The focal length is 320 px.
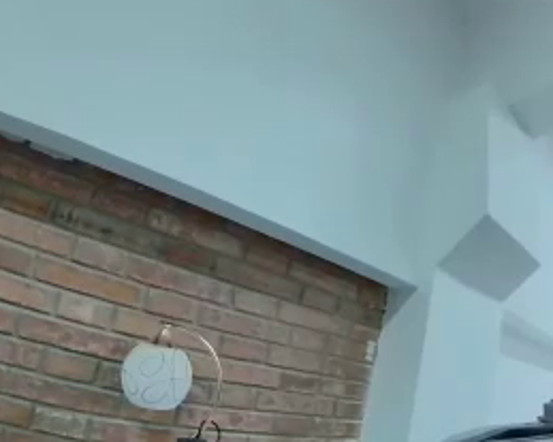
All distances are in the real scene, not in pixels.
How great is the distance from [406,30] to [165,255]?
3.854ft

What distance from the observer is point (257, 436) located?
742mm

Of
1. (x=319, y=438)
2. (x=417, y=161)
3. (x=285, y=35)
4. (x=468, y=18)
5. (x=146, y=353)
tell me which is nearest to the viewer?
(x=146, y=353)

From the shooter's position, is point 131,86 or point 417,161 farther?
point 417,161

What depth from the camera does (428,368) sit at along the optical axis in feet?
2.513

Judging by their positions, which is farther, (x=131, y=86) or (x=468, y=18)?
(x=468, y=18)

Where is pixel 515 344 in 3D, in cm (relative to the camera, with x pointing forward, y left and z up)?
(123.4, -118.9, -59.0)

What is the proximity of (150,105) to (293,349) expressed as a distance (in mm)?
679

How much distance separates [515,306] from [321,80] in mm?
1202

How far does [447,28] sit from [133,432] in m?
1.897

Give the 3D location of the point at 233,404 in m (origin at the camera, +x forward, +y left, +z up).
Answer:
(0.747, 0.130, -0.448)

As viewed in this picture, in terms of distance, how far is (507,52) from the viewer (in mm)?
1123

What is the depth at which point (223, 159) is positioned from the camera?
0.750m

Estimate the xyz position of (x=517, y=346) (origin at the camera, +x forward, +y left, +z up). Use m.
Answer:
(1.241, -1.215, -0.608)

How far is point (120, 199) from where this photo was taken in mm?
776

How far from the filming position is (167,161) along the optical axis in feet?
2.294

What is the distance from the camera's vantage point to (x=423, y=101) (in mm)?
1115

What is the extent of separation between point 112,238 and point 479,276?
3.433ft

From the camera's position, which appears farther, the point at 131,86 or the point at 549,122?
the point at 549,122

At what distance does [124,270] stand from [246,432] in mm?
493

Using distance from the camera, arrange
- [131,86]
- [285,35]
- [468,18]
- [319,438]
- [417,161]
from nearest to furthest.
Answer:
[131,86] → [319,438] → [285,35] → [417,161] → [468,18]

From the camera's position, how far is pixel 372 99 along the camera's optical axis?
0.994 m

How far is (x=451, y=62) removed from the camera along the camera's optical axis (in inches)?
50.40
